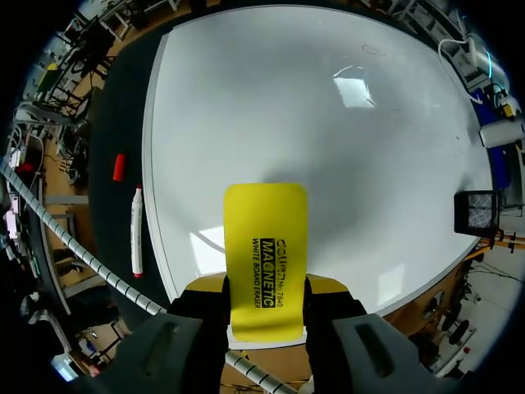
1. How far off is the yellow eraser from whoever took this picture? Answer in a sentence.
The depth at the yellow eraser is 90 mm.
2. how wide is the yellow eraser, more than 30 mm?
Yes.
